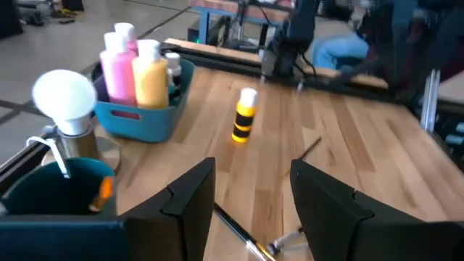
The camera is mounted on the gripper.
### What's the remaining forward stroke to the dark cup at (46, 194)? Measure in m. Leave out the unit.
0.086

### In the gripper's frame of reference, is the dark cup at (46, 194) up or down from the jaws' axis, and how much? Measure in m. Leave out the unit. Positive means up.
-0.073

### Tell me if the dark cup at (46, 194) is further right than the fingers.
No.

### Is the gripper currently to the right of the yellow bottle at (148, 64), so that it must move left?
Yes.

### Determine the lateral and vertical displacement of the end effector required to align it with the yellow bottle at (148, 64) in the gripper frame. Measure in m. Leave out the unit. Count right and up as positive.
-0.132, 0.033

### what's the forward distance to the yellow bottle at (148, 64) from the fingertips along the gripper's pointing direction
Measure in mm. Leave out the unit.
251

